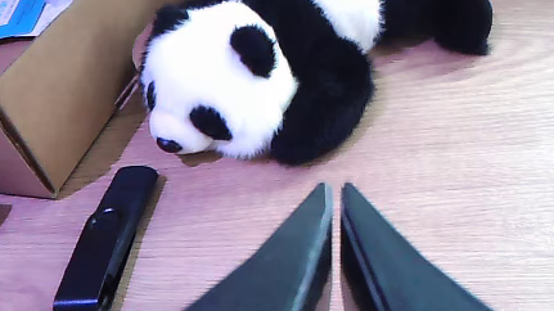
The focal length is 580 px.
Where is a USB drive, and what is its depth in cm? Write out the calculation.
Location: (107, 238)
Edge pixels: (81, 231), (130, 252)
Apparent size = √((130 - 81)² + (252 - 231)²) = 53 px
Actual size ≈ 2.2 cm
Depth = focal length × actual size / apparent size = 580 × 2.2 / 53 = 24.1 cm
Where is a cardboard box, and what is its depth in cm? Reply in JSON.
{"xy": [86, 12], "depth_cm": 28.2}
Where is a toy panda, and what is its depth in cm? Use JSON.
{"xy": [291, 39], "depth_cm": 25.9}
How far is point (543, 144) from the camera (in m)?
0.26
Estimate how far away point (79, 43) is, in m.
0.28
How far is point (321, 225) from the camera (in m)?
0.11
